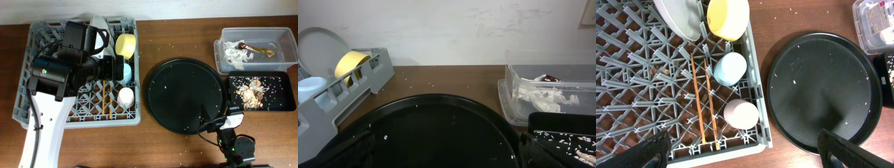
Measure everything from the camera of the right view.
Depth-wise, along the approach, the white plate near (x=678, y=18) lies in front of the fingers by twenty-eight centimetres.
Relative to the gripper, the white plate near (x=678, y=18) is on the left.
